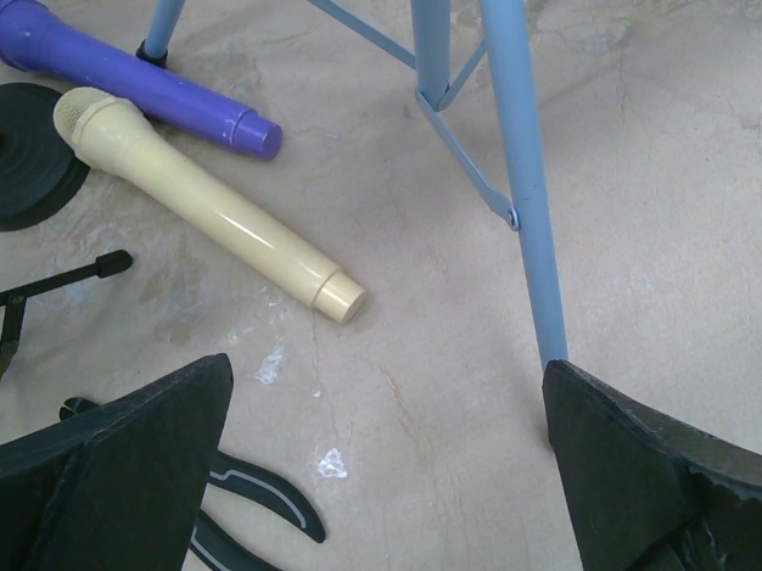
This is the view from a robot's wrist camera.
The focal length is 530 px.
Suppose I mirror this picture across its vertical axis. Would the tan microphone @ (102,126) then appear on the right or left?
Right.

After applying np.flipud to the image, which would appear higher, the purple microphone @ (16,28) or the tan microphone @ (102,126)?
The tan microphone.

